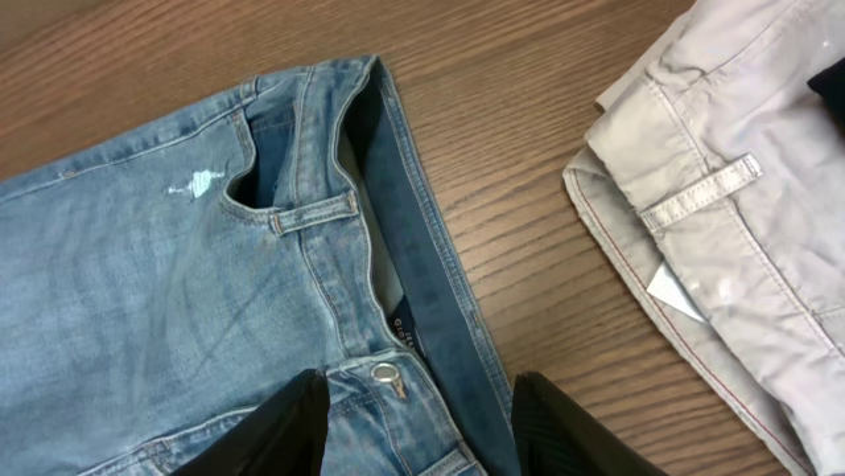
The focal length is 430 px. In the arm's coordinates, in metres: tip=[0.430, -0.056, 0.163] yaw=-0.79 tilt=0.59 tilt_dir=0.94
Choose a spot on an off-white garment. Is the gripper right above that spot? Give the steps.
Off-white garment: at (717, 143)
Spot straight below the gripper: (451, 336)
Offset right in the image ≈ 0.129 m
Offset up in the image ≈ 0.095 m
Image right, in the arm's axes = (cos(yaw), sin(yaw)) = (cos(-0.79), sin(-0.79)) = (0.704, -0.710)
Image up, in the arm's axes = (-sin(yaw), cos(yaw)) = (0.710, 0.704)
Move = offset right × image right + offset up × image up = 0.129 × (0.704, -0.710) + 0.095 × (0.710, 0.704) = (0.158, -0.025) m
Goal = tip + move = (0.430, -0.056) + (0.158, -0.025) = (0.588, -0.081) m
Length of the move = √(0.158² + (-0.025)²) = 0.160 m
Lined up (within 0.02 m)? 0.160 ≥ 0.02, so no
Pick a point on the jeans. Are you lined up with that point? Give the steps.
Jeans: at (186, 239)
Spot straight below the gripper: (451, 336)
Offset right in the image ≈ -0.180 m
Offset up in the image ≈ 0.063 m
Image right, in the arm's axes = (cos(yaw), sin(yaw)) = (cos(-0.79), sin(-0.79)) = (0.704, -0.710)
Image up, in the arm's axes = (-sin(yaw), cos(yaw)) = (0.710, 0.704)
Move = offset right × image right + offset up × image up = -0.180 × (0.704, -0.710) + 0.063 × (0.710, 0.704) = (-0.082, 0.172) m
Goal = tip + move = (0.430, -0.056) + (-0.082, 0.172) = (0.348, 0.116) m
Length of the move = √((-0.082)² + 0.172²) = 0.191 m
Lined up (within 0.02 m)? 0.191 ≥ 0.02, so no
